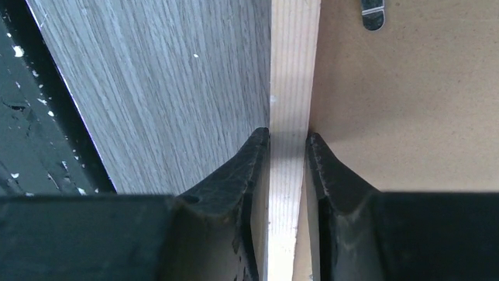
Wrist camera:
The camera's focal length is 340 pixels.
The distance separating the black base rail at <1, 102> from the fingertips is 12.7 centimeters.
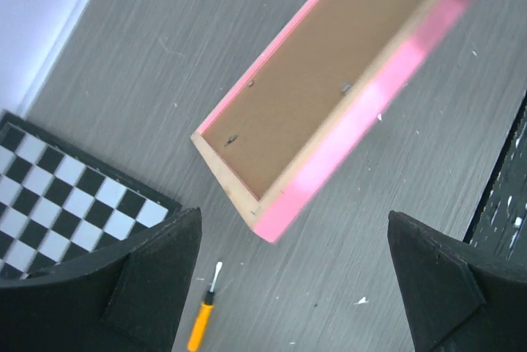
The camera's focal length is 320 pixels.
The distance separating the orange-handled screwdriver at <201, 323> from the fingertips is 39.0 centimeters.
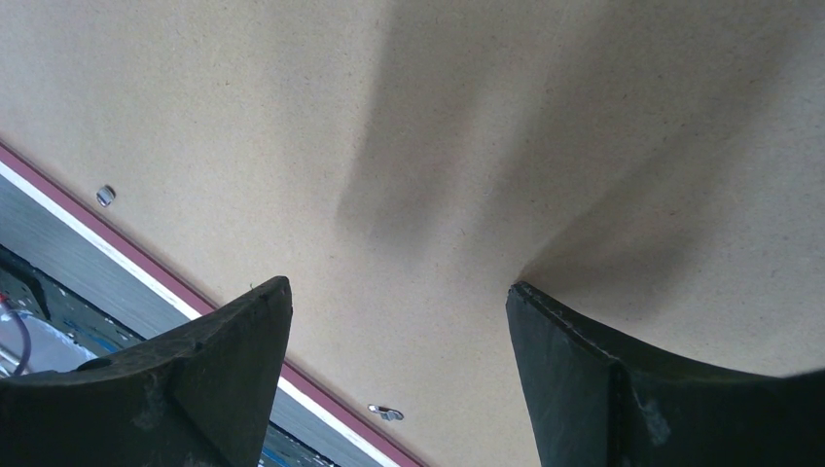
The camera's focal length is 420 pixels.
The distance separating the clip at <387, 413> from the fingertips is 12.2 centimeters.
